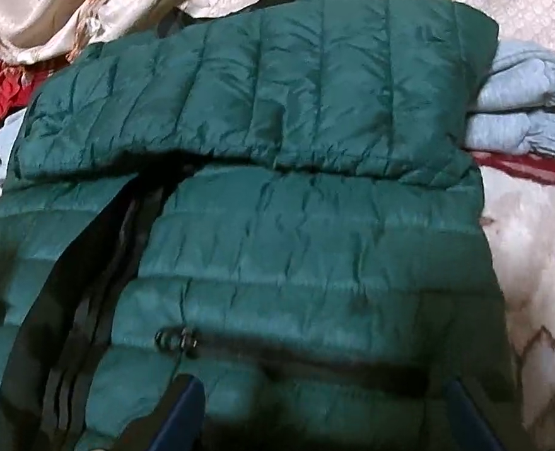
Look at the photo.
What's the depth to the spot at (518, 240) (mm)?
approx. 212 millimeters
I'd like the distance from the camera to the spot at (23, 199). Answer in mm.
approx. 314 millimeters
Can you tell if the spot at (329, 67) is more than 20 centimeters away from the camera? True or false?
true
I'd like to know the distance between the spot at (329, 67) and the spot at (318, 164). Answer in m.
approx. 0.077 meters
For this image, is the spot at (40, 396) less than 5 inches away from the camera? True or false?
false
